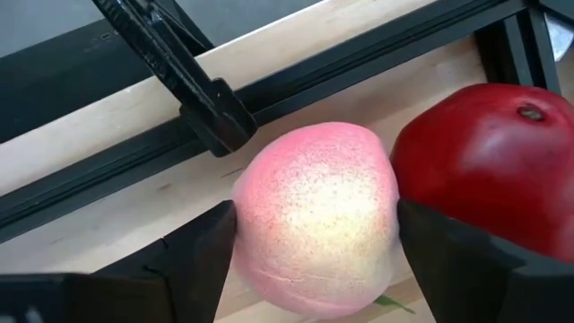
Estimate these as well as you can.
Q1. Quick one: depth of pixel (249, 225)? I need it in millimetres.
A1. 100

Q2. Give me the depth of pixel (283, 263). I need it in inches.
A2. 4

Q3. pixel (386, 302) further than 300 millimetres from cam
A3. no

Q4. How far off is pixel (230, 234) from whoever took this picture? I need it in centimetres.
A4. 10

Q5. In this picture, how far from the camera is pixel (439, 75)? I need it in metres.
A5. 0.16

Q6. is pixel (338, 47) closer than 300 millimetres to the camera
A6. yes

